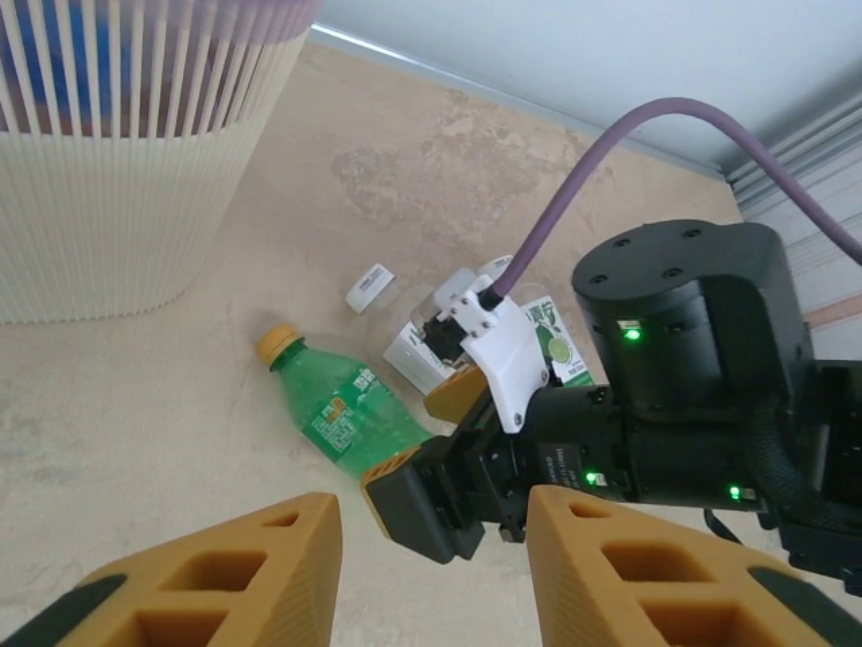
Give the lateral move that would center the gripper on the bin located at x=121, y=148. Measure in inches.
left by 5
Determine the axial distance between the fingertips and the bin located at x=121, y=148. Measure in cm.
13
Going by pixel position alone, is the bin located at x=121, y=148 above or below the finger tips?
above
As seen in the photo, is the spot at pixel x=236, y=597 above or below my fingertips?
below
